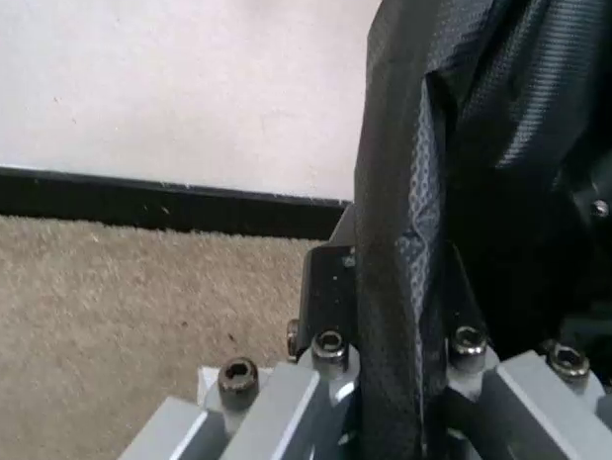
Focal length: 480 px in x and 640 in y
Q: the depth at pixel (212, 184)?
A: 24.0 inches
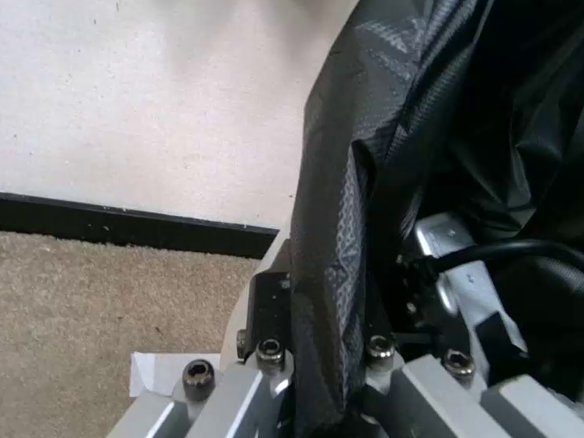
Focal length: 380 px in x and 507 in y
Q: the depth at pixel (22, 3)?
A: 16.2 inches
